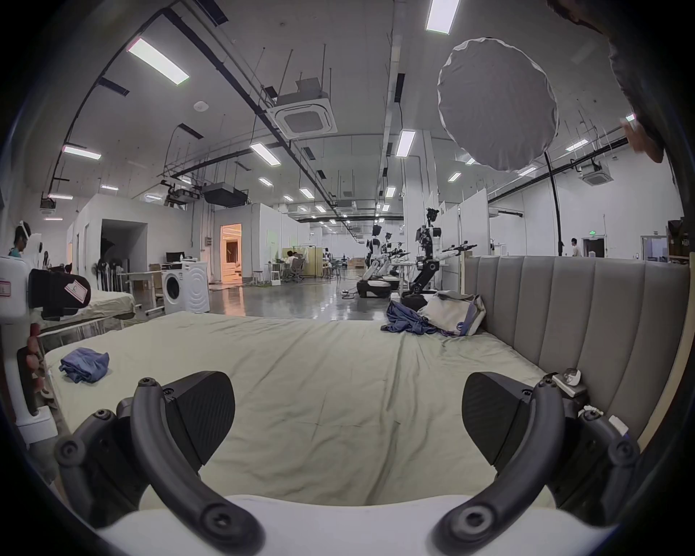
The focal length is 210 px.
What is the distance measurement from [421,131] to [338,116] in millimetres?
2822

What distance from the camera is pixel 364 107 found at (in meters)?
4.486

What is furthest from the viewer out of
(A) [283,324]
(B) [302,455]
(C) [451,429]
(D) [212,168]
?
(D) [212,168]

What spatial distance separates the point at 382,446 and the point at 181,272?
127.64 inches

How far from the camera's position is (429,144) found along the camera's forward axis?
5584 millimetres

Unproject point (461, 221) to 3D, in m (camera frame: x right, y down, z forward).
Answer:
(1.921, -0.949, 3.044)

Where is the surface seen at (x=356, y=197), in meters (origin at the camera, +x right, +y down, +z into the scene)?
(0.370, -3.330, 8.123)

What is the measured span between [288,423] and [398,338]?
593mm

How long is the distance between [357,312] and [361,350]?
2514 millimetres

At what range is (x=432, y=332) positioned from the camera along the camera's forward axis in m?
0.873

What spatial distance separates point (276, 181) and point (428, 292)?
7291mm

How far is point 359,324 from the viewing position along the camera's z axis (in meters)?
1.052

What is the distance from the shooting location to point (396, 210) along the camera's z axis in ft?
24.944

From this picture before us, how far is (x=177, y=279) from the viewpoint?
2.374m

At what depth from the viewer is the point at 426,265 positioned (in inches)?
103.64

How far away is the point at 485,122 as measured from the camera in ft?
2.599

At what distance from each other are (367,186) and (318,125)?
5.145m

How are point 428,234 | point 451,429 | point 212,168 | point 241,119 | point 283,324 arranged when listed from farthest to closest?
1. point 212,168
2. point 241,119
3. point 428,234
4. point 283,324
5. point 451,429

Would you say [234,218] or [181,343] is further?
[234,218]

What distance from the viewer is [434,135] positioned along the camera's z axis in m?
5.602

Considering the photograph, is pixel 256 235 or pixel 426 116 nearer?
pixel 426 116

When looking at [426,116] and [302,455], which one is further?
[426,116]

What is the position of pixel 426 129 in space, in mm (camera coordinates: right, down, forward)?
(2623, -4896, 5323)
